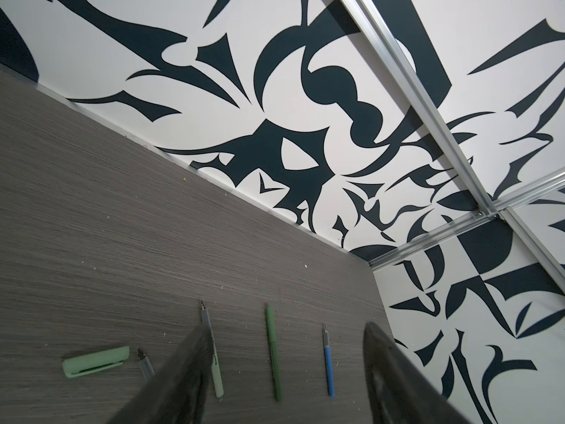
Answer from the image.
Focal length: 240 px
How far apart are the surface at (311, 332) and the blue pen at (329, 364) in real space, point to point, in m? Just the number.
0.066

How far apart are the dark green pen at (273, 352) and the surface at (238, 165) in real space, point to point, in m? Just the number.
0.369

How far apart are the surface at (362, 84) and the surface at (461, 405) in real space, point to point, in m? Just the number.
0.819

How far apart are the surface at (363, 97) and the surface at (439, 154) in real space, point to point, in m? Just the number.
0.273

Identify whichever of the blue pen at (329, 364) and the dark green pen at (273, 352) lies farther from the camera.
blue pen

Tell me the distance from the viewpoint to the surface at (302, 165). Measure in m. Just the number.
0.573

